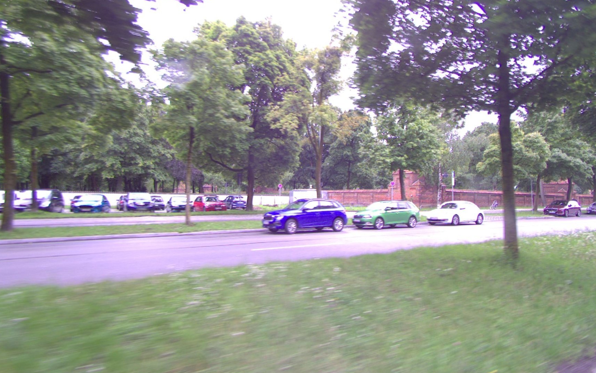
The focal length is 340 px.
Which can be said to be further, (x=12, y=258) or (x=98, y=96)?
(x=98, y=96)

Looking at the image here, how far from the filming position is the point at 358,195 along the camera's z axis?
1802 inches

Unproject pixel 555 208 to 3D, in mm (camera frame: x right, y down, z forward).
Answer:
(24608, 1997, 32573)

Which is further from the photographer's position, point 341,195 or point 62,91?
point 341,195

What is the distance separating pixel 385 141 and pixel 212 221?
14987 millimetres

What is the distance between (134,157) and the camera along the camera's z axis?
139ft

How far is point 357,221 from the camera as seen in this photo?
58.6 feet

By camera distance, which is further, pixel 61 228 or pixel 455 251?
pixel 61 228

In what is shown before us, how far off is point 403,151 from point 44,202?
22825mm

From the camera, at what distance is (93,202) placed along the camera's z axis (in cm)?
2255

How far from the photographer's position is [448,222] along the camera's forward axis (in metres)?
19.7

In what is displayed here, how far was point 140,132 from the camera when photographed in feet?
138

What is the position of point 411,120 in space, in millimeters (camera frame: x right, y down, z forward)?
(7208, -4040, 21637)

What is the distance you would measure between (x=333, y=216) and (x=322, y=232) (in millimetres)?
2751

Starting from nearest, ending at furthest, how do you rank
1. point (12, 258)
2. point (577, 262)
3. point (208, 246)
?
point (577, 262) → point (12, 258) → point (208, 246)

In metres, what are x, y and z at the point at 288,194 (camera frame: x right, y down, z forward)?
(-1.51, 1.19, 54.29)

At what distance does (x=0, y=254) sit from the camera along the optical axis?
328 inches

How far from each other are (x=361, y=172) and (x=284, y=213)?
45.2 metres

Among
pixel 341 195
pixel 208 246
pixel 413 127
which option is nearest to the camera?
pixel 208 246

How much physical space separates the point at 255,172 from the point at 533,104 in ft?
77.8

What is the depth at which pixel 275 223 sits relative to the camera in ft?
48.2

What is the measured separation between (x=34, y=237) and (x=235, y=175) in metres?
17.4

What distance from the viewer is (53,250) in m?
9.04
